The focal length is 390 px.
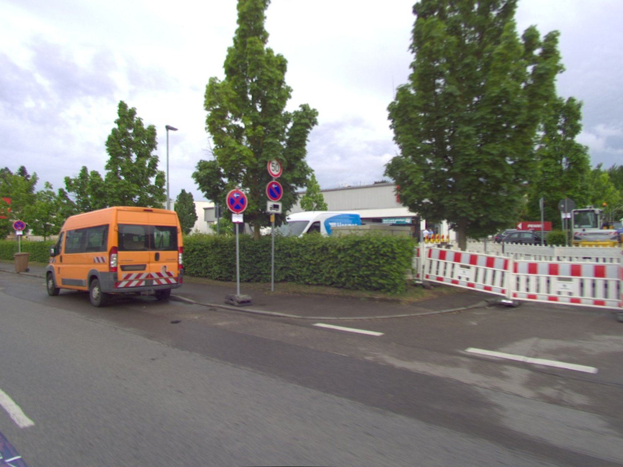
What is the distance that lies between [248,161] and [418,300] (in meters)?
6.29

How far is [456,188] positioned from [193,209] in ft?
212

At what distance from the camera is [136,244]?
35.1 ft

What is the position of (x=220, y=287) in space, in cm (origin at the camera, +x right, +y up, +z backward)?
(-317, -183, -1335)

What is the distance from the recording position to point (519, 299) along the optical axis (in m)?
9.30

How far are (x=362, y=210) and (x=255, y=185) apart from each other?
38887 mm

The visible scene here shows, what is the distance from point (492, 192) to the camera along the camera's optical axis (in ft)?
34.2

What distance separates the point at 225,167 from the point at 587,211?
20.8 metres

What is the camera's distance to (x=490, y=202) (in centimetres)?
1115

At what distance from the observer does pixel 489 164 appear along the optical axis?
1017 cm

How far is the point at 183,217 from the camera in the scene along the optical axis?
68293mm

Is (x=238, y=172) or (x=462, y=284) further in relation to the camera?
(x=238, y=172)

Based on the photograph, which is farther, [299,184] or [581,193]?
[581,193]

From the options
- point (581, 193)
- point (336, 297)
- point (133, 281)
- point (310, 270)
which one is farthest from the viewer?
point (581, 193)

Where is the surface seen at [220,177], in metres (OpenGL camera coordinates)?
(-3.01, 1.80, -12.66)

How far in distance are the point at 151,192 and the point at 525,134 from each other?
17693 mm

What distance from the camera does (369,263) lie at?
10238 mm

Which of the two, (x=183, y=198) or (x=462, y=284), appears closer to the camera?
(x=462, y=284)

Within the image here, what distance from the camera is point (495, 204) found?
10.4m

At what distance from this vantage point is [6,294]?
504 inches

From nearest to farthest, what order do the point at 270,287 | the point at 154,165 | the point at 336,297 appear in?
the point at 336,297 < the point at 270,287 < the point at 154,165

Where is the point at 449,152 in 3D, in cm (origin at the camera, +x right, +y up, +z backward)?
(406, 233, -1168)

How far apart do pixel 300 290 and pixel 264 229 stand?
11.0 feet
